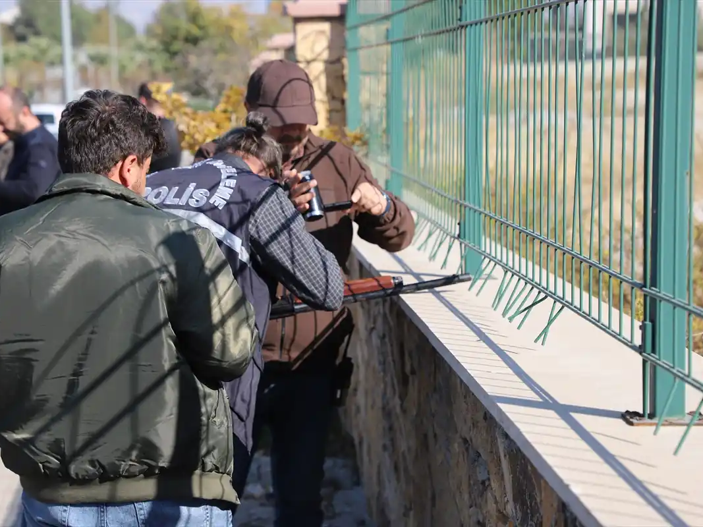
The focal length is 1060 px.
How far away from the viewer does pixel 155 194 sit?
9.85 ft

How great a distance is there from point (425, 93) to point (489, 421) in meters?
2.54

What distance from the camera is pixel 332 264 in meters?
3.01

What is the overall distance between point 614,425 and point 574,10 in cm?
104

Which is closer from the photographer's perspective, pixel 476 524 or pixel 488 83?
pixel 476 524

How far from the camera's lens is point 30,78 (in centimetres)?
5947

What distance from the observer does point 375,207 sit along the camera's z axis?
12.2 feet

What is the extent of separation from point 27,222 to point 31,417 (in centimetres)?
42

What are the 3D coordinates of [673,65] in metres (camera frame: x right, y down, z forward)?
(0.63, -0.39, 2.08)

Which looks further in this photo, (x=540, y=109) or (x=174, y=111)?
(x=174, y=111)

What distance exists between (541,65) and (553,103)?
6.5 inches

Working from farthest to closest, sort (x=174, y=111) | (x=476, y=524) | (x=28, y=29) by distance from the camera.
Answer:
(x=28, y=29) > (x=174, y=111) > (x=476, y=524)

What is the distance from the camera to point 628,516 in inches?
69.7

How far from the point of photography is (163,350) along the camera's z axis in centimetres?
227

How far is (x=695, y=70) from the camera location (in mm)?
2065

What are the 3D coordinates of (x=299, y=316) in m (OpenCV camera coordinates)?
(-0.18, 0.19, 3.70)

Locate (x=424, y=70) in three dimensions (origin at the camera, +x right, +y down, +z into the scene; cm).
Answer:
(33, -87, 477)

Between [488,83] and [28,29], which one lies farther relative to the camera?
[28,29]

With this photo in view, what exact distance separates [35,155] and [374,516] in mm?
3074

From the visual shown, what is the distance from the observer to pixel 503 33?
11.1 feet

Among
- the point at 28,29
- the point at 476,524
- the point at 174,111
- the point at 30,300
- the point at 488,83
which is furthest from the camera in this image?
the point at 28,29

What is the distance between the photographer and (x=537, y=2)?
296 cm

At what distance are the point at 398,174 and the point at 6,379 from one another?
3646 mm
